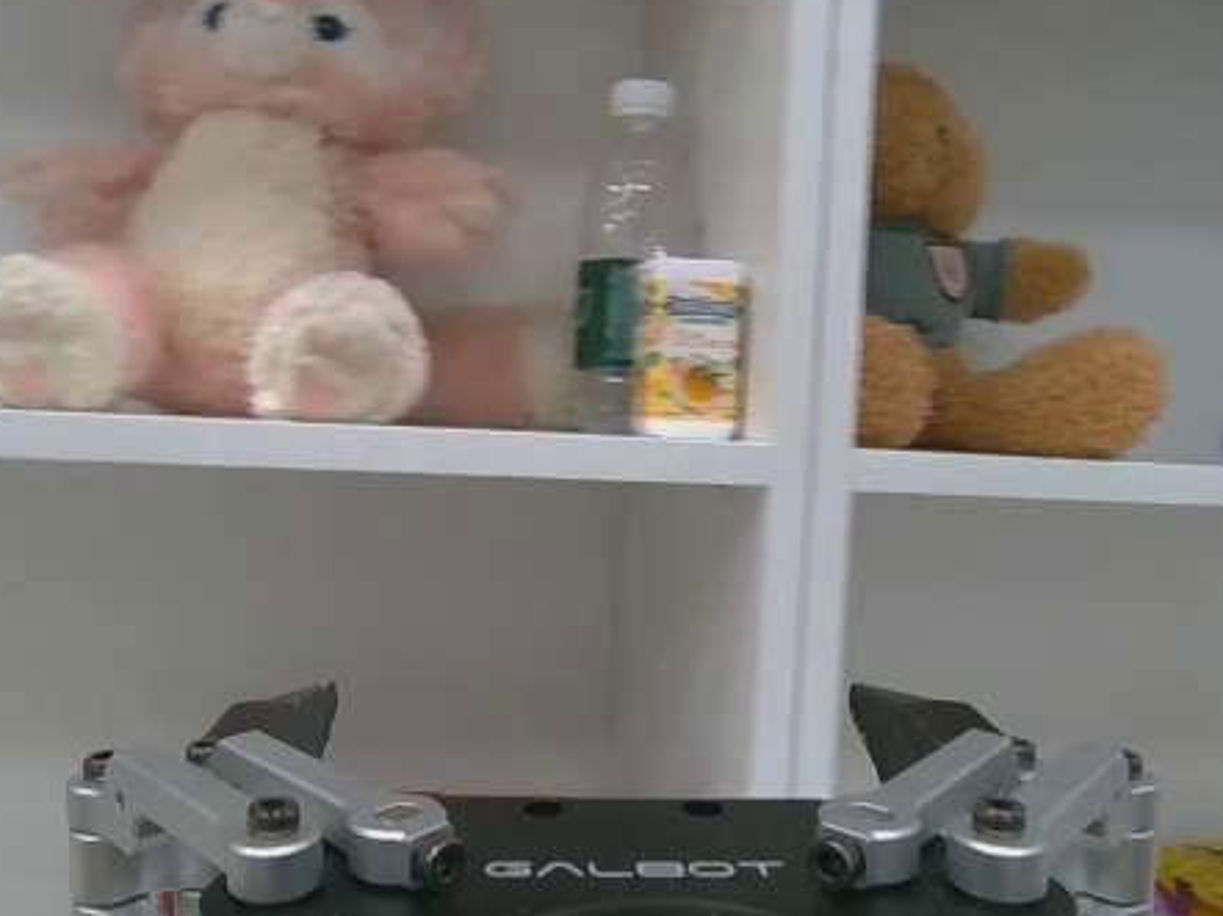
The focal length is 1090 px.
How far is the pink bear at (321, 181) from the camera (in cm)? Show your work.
Physical span ≈ 24.3 cm
Edge pixels: (5, 168), (505, 190)
Span in the image = √((505 − 5)² + (190 − 168)²) = 500 px
Distance from the camera = focal length × physical span ÷ span in the image = 1090 × 24.3 ÷ 500 = 53.0 cm
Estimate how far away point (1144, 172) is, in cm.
75.1
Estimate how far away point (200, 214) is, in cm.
50.9
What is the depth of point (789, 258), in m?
0.454
